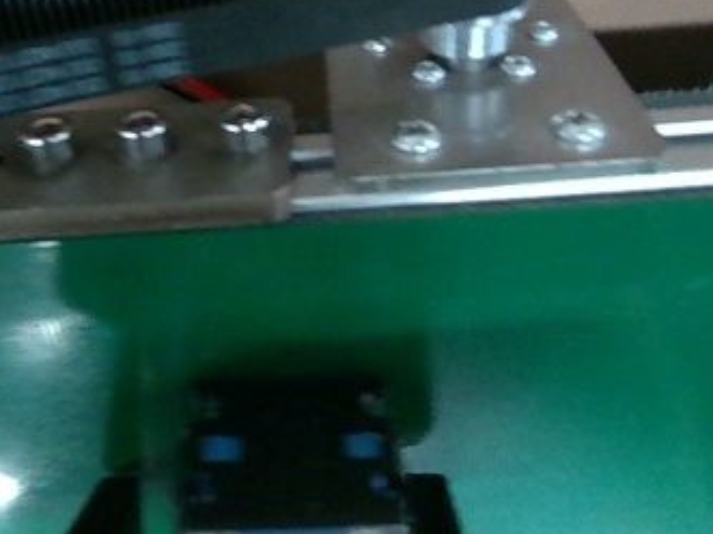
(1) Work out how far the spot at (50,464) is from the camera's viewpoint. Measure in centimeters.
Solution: The camera is 15.4 centimeters from the spot at (50,464).
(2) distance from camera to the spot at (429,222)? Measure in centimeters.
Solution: The depth is 12.1 centimeters.
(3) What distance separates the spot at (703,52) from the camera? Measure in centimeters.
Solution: The camera is 18.4 centimeters from the spot at (703,52).
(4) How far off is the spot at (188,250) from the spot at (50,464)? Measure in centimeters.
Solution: 5.9 centimeters or so.
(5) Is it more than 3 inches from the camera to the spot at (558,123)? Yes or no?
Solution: yes
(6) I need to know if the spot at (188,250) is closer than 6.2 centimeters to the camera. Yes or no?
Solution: no
